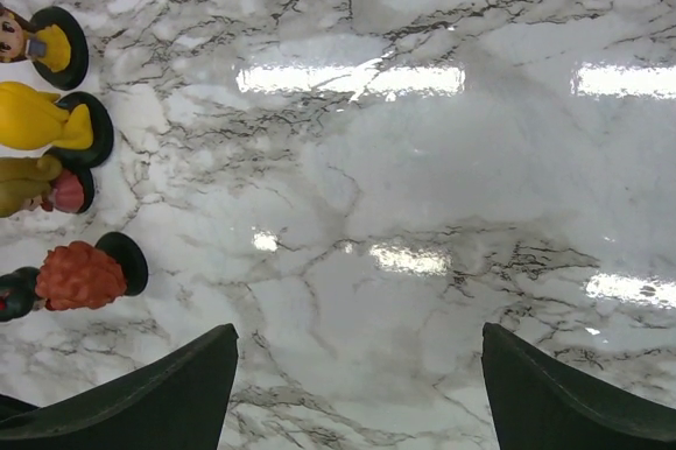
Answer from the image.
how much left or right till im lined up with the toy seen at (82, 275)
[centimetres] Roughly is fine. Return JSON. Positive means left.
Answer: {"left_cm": 17}
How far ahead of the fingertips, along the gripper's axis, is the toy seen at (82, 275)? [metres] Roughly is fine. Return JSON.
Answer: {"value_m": 0.09}
